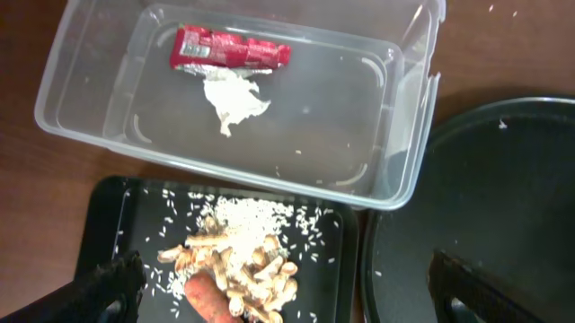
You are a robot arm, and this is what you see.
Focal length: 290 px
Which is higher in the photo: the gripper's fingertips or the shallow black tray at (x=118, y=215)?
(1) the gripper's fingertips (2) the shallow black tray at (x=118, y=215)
2
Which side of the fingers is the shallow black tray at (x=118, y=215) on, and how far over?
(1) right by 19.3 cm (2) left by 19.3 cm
2
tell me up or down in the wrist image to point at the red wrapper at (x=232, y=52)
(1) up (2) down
1
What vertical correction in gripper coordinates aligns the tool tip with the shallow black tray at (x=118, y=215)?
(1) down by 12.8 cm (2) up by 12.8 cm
1
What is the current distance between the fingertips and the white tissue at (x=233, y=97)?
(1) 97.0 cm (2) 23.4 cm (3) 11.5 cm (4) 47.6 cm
2
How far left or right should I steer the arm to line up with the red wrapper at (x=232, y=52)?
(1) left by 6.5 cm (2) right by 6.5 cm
1
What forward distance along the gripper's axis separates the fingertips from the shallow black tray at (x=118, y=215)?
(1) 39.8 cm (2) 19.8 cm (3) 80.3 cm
2
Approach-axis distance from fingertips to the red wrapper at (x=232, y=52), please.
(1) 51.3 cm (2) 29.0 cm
2
